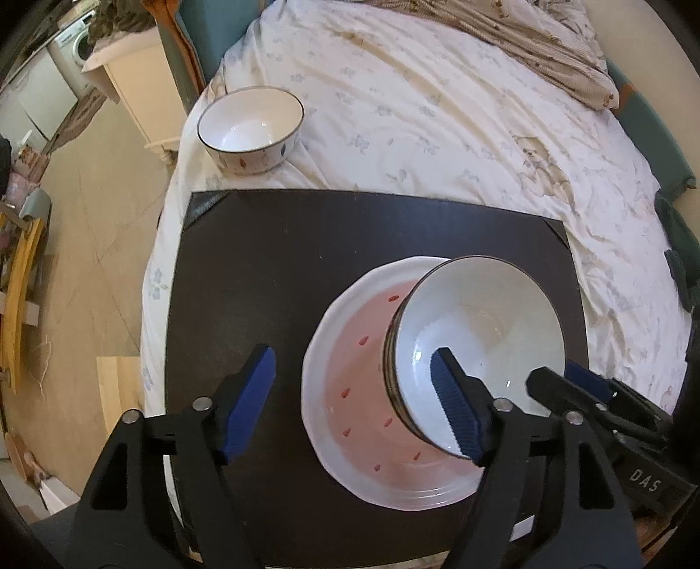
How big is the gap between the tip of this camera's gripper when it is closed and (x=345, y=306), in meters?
0.058

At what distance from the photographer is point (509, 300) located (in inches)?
5.75

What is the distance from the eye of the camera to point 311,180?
26.9 cm

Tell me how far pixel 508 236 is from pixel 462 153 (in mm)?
130

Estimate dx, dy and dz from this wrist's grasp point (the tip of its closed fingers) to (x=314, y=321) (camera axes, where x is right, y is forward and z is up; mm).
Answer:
(-31, 95, 1)

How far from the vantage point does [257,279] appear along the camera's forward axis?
230mm

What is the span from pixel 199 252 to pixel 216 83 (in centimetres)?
28.3

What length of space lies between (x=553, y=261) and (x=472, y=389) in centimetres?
30.7

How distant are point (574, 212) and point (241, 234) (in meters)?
0.464

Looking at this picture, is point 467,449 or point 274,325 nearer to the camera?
point 467,449

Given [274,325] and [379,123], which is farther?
[379,123]

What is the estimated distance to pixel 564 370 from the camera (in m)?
0.121

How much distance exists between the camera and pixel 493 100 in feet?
1.198

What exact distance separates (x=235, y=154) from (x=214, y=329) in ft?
0.528

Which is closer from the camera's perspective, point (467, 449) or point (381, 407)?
point (467, 449)

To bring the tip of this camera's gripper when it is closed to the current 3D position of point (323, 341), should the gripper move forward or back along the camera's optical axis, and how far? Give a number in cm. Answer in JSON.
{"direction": "forward", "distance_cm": 4.7}

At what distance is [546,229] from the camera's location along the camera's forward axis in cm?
29.7

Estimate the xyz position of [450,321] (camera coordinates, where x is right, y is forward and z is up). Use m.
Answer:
(0.058, 0.151, -0.024)

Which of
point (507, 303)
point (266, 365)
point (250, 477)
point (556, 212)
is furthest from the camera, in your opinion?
point (556, 212)

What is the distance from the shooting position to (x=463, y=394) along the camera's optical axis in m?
0.080

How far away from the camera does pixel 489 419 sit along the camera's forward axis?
6.8 cm

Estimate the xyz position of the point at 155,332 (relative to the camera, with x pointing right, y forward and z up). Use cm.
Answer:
(-18.9, 20.5, -4.9)

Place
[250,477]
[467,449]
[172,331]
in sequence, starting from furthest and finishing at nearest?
[172,331] → [250,477] → [467,449]

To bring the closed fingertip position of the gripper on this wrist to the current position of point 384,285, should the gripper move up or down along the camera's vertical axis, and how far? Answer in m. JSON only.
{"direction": "up", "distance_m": 0.032}

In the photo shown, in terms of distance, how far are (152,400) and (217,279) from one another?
0.140 metres

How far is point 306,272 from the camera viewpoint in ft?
0.780

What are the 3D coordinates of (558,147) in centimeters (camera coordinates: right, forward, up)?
(38.6, 34.5, 25.1)
